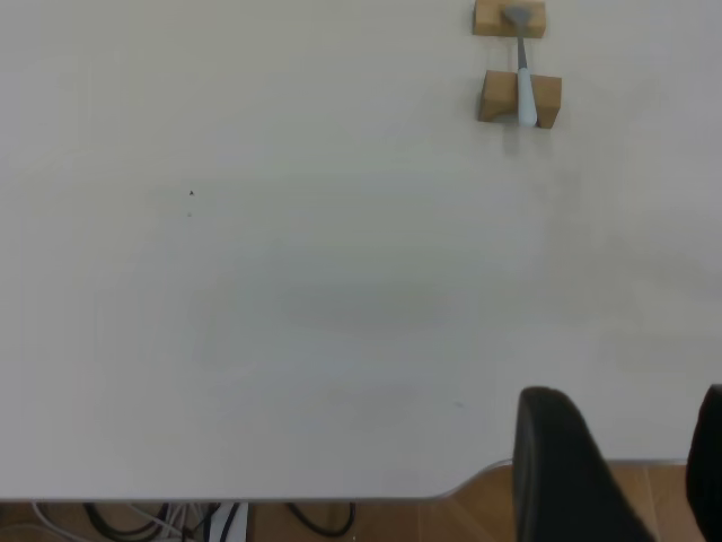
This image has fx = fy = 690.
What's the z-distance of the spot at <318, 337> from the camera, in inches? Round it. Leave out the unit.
20
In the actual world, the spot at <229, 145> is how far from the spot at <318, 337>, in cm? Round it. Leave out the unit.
19
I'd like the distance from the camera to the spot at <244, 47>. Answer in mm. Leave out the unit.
631
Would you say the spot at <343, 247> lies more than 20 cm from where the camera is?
Yes.
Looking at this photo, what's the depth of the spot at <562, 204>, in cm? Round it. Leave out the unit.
56
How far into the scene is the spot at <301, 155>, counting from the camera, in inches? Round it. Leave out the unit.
23
